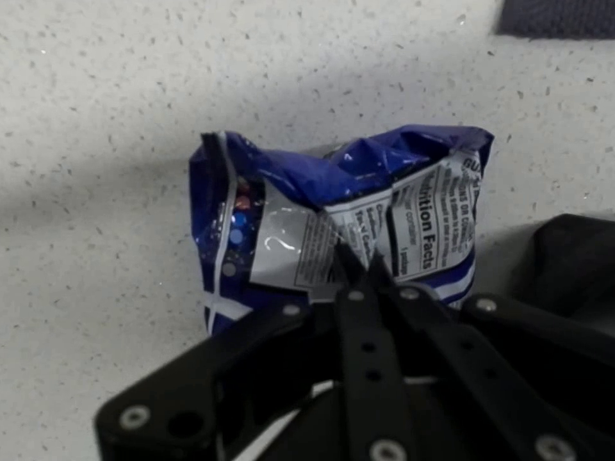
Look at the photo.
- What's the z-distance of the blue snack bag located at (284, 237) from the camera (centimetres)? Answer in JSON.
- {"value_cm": 15.8}
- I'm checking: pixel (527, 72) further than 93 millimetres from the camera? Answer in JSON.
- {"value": true}
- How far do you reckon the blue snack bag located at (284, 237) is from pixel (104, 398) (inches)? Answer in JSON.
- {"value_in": 6.7}
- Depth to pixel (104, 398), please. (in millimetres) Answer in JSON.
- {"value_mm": 254}
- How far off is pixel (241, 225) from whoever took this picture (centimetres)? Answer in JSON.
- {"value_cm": 15.5}
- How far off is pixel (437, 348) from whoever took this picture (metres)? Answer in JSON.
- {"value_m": 0.102}
